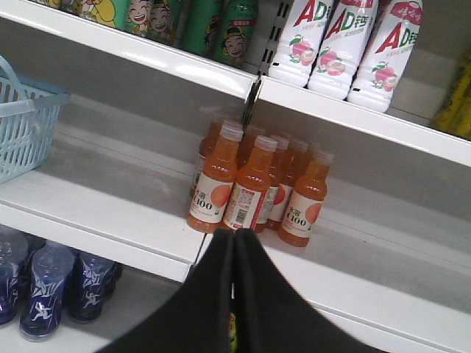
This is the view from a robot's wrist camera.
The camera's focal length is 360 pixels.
[INFO] fingers-to-shelf board at (228,80) vertical offset, gripper frame: 0.4 cm up
[INFO] the shelf board at (228,80) forward separation from fingertips along the tool axis: 38.3 cm
[INFO] the shelf board at (228,80) left-right offset relative to the gripper: 0.3 cm to the left
